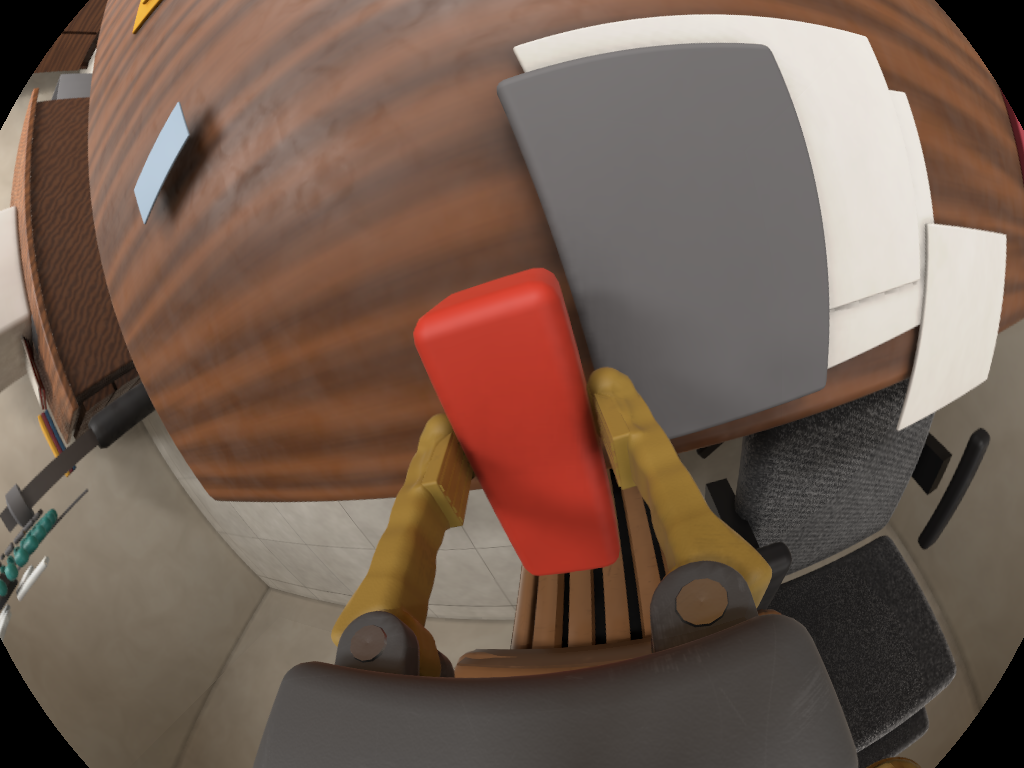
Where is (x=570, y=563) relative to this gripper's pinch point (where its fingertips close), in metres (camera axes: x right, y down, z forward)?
(0.021, 0.069, 0.012)

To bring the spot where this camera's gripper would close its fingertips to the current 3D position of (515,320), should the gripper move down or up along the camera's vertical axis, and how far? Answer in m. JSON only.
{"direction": "up", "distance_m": 0.035}

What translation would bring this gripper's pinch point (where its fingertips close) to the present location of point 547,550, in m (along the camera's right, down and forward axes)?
(0.010, 0.059, 0.009)

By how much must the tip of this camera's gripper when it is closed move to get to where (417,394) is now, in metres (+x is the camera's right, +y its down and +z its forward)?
(-0.072, -0.009, 0.097)

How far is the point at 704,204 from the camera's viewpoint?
132mm

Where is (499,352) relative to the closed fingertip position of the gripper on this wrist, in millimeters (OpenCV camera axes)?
(-10, -26, -31)

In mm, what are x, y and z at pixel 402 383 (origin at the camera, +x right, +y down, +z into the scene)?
(-75, 0, 229)

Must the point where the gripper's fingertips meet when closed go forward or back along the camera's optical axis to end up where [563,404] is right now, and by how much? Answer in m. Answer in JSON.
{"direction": "back", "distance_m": 0.026}

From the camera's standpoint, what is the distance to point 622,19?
0.353 feet

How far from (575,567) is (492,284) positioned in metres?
0.133

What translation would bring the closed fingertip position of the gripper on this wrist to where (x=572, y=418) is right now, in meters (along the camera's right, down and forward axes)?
(0.013, -0.005, -0.023)

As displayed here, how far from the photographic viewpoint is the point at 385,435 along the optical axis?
25.3cm

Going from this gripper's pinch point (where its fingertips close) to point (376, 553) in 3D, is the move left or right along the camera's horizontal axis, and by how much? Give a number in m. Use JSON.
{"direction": "left", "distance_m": 0.043}

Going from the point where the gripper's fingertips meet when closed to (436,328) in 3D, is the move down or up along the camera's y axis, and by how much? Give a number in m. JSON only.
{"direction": "up", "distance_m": 0.033}

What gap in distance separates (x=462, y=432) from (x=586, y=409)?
0.043 meters

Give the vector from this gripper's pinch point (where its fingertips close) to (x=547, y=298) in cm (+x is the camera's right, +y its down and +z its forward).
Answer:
(0.4, -4.1, -3.8)

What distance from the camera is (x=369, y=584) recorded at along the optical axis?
2.78 inches

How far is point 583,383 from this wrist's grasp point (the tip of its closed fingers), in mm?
32

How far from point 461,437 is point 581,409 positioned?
0.043 metres

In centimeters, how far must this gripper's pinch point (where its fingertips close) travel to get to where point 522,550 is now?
6.1
